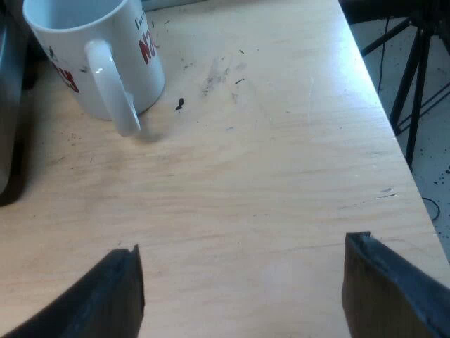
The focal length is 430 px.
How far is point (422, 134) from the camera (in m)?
1.242
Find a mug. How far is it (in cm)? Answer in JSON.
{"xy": [91, 56], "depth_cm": 29.5}
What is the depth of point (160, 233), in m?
0.310
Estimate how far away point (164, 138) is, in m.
0.357
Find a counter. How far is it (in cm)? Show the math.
Pixel: (267, 163)
Edges: (23, 169), (408, 169)
Size in the image = 408 − 23 = 385 px
True size ≈ 30.2 cm
Distance = focal length × true size / size in the image = 430 × 30.2 / 385 = 33.7 cm
